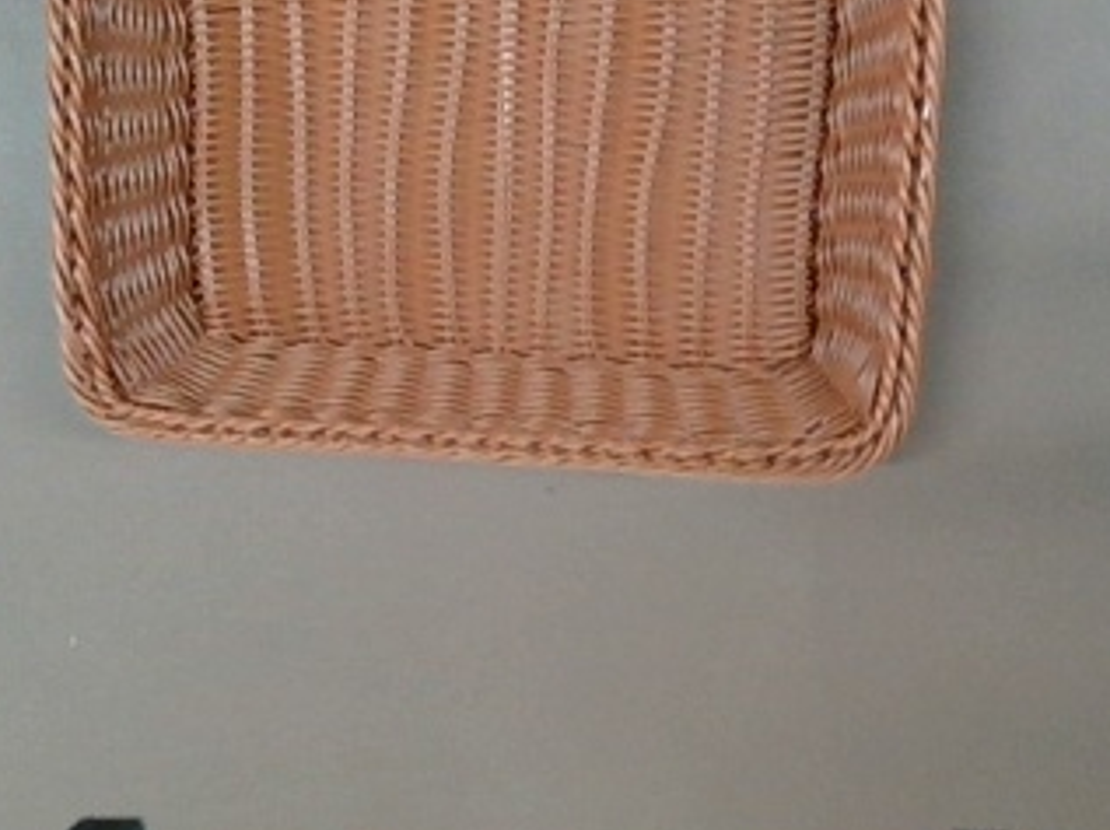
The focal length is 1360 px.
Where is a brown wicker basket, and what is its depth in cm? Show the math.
Location: (488, 141)
Edge pixels: (53, 120), (931, 164)
Size in the image = √((931 - 53)² + (164 - 120)²) = 879 px
Real size ≈ 34.7 cm
Distance = focal length × real size / size in the image = 1360 × 34.7 / 879 = 53.7 cm
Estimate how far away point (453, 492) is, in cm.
61.8
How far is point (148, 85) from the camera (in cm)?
57.4
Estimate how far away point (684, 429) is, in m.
0.57
